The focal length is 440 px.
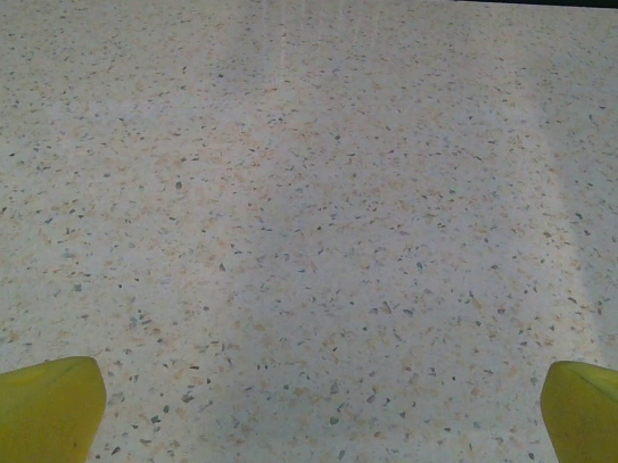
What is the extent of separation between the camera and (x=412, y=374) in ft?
0.56

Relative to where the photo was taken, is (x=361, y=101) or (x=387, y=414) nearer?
(x=387, y=414)

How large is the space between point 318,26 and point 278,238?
0.729 ft

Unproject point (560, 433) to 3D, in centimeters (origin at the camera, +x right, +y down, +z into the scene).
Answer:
(5.0, 4.0, 8.7)

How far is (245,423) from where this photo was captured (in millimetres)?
158

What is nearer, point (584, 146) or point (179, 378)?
point (179, 378)

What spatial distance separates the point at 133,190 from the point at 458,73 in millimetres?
240

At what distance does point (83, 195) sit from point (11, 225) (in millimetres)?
34

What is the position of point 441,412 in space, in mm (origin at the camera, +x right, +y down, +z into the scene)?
(49, 67, 163)

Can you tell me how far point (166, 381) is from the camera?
0.17 meters

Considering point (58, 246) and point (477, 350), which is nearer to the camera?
point (477, 350)

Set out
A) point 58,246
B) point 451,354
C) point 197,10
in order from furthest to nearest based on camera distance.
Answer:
1. point 197,10
2. point 58,246
3. point 451,354

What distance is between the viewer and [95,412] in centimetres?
9.3

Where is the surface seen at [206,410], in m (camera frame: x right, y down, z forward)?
(-0.037, 0.064, 0.160)

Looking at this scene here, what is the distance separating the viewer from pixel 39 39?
1.046ft

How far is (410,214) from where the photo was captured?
227 millimetres

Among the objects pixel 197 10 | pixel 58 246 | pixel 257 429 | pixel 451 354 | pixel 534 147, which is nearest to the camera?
pixel 257 429

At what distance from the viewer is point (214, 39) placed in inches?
13.08

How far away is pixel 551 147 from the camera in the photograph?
0.27m

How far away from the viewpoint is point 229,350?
0.17 meters

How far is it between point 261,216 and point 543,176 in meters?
0.16

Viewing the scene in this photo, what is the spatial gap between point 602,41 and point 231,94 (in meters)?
0.32

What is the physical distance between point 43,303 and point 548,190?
0.26 metres
